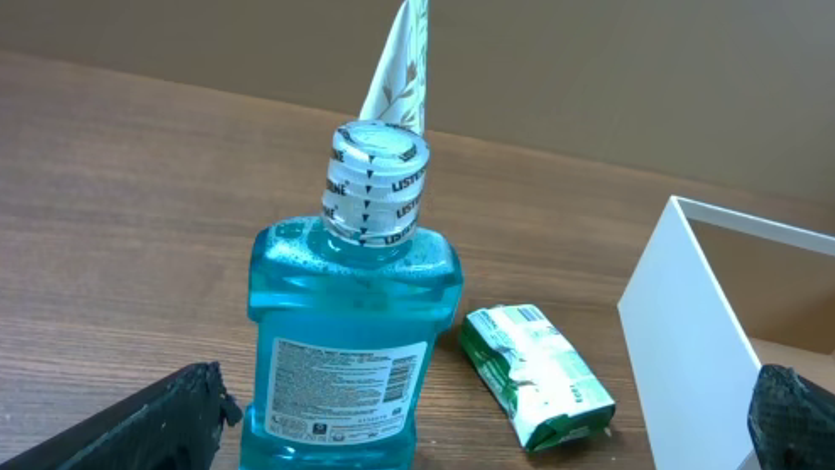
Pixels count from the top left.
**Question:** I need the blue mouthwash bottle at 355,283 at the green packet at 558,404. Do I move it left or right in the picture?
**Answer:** right

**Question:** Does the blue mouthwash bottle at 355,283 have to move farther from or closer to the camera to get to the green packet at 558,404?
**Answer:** farther

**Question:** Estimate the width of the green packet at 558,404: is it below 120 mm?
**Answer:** yep

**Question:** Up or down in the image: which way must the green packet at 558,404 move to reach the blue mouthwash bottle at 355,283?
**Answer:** up

